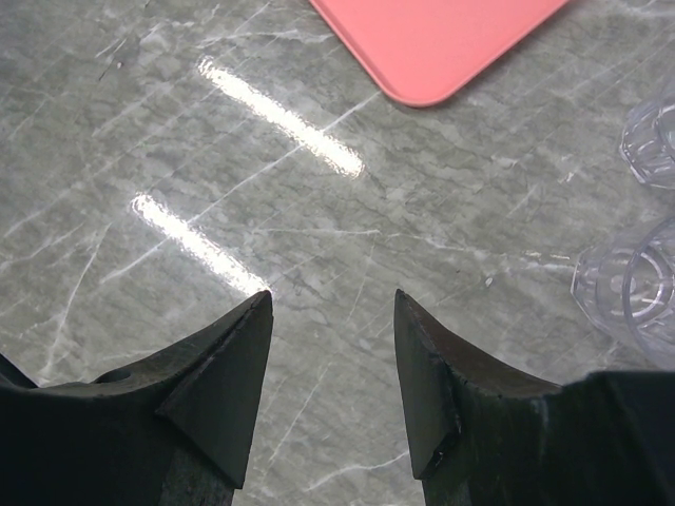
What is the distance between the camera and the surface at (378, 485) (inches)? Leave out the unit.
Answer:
11.6
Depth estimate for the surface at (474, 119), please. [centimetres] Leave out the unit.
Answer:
28.7
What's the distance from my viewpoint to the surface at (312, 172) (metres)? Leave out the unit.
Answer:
0.304
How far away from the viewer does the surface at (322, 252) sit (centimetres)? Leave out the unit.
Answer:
30.2
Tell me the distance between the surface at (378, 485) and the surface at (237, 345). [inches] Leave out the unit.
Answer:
9.7
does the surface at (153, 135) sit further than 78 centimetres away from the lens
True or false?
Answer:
false
